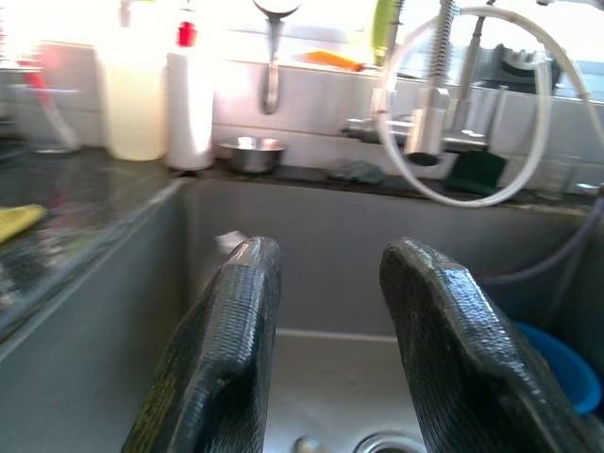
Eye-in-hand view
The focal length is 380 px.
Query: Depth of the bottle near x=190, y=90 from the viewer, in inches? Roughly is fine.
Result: ~16 inches.
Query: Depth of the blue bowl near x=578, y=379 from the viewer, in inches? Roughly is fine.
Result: ~18 inches.
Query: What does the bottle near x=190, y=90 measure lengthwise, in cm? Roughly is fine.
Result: ~16 centimetres.
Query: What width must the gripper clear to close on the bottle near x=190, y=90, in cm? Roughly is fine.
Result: ~5 centimetres.
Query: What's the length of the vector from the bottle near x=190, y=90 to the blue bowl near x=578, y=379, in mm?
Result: ~560 millimetres.
